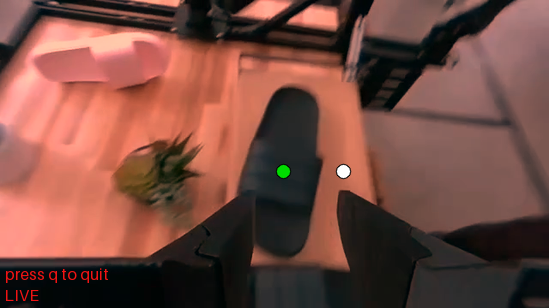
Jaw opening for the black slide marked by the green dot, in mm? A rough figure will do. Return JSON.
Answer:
{"answer_mm": 88}
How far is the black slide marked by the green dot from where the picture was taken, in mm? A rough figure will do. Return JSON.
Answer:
{"answer_mm": 330}
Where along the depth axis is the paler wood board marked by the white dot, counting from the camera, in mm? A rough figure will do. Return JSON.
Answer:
{"answer_mm": 402}
